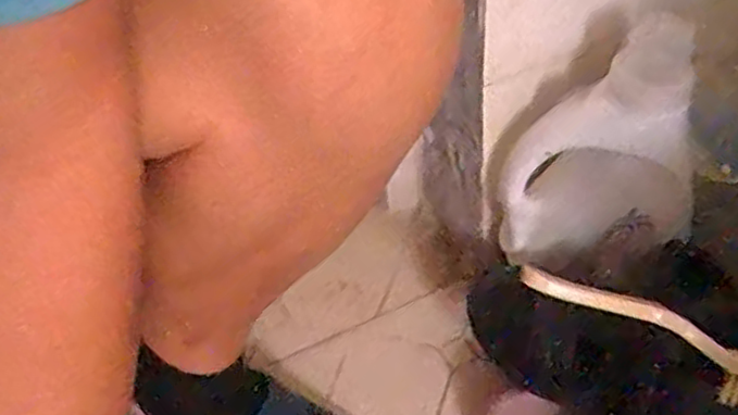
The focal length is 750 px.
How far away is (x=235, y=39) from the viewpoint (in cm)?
29.2

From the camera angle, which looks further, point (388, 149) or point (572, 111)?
point (572, 111)

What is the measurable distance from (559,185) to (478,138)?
79mm

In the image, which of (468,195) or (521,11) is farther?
(468,195)

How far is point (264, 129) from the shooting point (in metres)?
0.317

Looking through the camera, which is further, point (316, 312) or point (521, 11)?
point (316, 312)

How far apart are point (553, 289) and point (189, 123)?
0.865ft

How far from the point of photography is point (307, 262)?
1.463 ft

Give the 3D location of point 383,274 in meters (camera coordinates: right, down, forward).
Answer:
(0.014, 0.066, 0.734)

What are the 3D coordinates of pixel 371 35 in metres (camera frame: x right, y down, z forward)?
(0.001, -0.066, 0.289)

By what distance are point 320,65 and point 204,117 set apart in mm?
57

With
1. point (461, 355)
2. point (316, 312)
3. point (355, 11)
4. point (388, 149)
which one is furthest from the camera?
point (316, 312)

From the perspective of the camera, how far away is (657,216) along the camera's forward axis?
597 mm

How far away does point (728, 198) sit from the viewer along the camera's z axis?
579 mm

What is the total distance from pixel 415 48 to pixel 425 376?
17.23 inches

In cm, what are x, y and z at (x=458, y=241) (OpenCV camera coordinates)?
(8.5, 3.3, 71.1)

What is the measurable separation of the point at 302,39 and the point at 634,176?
382 mm

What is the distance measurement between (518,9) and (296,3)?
333 mm

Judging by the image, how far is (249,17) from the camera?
0.286 metres

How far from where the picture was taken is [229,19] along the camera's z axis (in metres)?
0.288

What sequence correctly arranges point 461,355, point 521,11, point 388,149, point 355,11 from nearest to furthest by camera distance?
1. point 355,11
2. point 388,149
3. point 521,11
4. point 461,355

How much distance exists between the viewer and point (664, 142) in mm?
576

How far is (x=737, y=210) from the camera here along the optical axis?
1.894 feet
